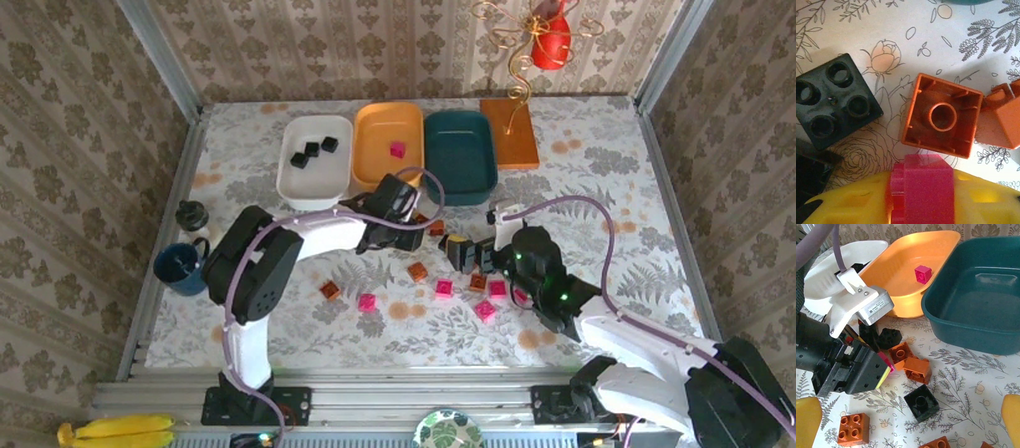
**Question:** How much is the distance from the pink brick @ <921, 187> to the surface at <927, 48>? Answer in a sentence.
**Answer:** Taking depth into account, the pink brick @ <921, 187> and the surface at <927, 48> are 3.0 inches apart.

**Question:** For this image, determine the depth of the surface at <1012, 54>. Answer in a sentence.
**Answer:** Measured from the camera, the surface at <1012, 54> is 4.4 inches away.

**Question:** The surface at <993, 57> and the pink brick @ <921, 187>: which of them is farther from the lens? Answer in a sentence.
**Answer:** From the camera's viewpoint, the farther of the surface at <993, 57> and the pink brick @ <921, 187> is the surface at <993, 57>.

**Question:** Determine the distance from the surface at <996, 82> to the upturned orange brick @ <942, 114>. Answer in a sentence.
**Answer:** The estimated distance from the upturned orange brick @ <942, 114> to the surface at <996, 82> is 1.8 inches.

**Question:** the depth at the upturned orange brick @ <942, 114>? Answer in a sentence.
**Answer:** The distance from the camera to the upturned orange brick @ <942, 114> comes out to 3.6 inches.

